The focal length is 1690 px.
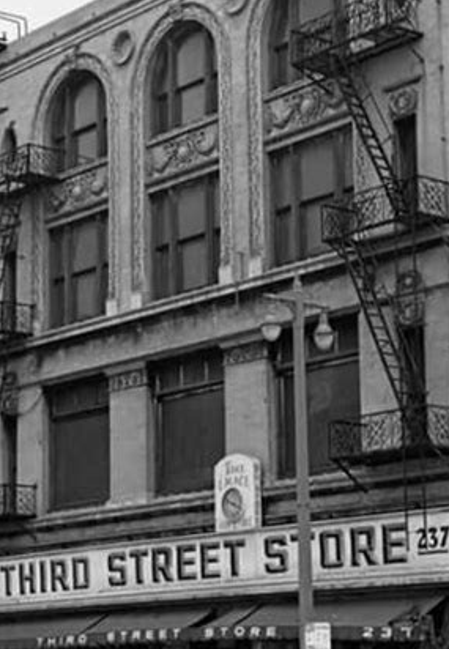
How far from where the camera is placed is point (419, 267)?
32.1 meters

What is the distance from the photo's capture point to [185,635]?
34380mm

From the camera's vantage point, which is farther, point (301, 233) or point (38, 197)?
point (38, 197)

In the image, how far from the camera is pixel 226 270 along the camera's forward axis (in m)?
36.4

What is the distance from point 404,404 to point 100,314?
445 inches

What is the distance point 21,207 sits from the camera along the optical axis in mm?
42679

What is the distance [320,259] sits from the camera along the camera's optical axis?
34.2m

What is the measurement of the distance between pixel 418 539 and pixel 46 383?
43.2ft

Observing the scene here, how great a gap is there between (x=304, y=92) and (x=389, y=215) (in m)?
4.31

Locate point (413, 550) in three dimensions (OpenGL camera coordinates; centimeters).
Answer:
(349, -417, -3107)

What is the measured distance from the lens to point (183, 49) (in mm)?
39161

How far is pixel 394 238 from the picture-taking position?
106 feet

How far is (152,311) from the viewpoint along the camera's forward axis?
3795cm

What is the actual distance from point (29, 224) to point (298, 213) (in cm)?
956

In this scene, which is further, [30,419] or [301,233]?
[30,419]

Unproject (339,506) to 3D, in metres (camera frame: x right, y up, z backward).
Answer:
(2.26, -3.57, -33.07)

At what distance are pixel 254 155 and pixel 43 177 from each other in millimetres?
7175

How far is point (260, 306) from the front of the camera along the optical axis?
35329 mm

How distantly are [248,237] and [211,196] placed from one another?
2.00 m

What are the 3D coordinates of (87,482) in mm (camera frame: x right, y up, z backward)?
(-3263, -3769, -40145)
